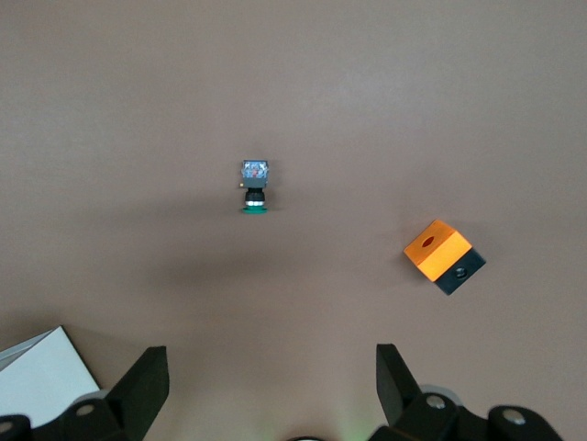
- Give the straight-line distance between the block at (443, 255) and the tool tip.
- roughly 38.5 centimeters
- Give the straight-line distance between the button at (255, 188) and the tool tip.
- roughly 38.0 centimeters
